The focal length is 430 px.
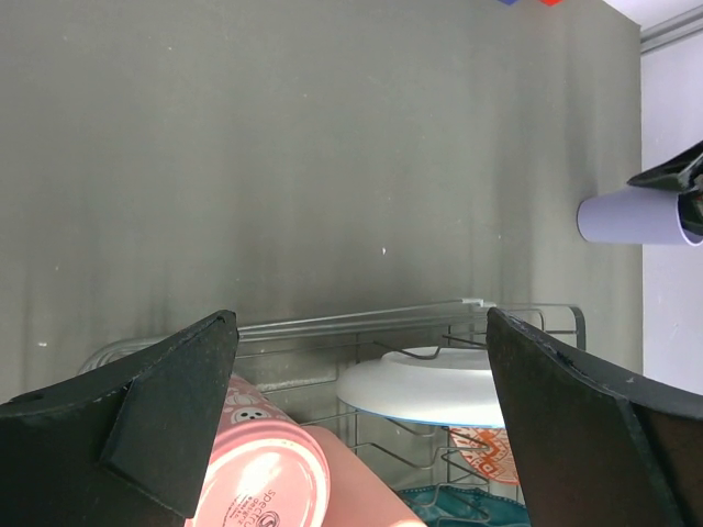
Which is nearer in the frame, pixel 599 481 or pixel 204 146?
pixel 599 481

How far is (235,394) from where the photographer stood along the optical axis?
0.823ft

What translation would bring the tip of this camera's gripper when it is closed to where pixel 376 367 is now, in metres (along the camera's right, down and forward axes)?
(0.012, 0.050, 0.140)

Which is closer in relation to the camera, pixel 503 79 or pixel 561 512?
pixel 561 512

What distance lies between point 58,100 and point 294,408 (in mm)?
285

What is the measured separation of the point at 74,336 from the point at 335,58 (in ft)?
1.022

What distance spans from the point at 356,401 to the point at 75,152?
24.7cm

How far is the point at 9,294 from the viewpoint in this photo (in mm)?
264

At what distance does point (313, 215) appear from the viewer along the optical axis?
1.239 feet

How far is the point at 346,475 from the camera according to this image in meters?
0.278

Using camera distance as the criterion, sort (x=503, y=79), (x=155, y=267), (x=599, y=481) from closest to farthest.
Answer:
(x=599, y=481) < (x=155, y=267) < (x=503, y=79)

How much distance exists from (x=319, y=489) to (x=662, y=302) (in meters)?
0.702

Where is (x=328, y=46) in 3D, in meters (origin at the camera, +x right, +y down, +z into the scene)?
(-0.026, -0.199, 0.390)

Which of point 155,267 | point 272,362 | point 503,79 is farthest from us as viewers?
point 503,79

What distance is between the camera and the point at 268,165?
35.7cm

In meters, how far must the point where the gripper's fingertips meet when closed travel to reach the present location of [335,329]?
0.241

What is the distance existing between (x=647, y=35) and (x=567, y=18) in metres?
0.236

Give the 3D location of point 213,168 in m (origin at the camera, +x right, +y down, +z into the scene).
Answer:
(-0.112, -0.074, 0.333)

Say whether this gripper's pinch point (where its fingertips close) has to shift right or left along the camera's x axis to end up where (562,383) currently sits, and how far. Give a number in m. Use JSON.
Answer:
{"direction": "right", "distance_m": 0.043}

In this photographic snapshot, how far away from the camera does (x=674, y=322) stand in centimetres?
67.6

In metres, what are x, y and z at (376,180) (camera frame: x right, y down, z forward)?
(0.018, -0.081, 0.414)

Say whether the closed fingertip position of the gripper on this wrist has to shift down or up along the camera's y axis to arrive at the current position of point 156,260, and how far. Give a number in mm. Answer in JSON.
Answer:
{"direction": "up", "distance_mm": 22}

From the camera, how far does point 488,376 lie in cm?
24.2

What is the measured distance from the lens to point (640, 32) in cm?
70.4

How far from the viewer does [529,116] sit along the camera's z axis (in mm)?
542

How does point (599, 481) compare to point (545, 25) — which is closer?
point (599, 481)

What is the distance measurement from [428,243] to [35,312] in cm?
33.5
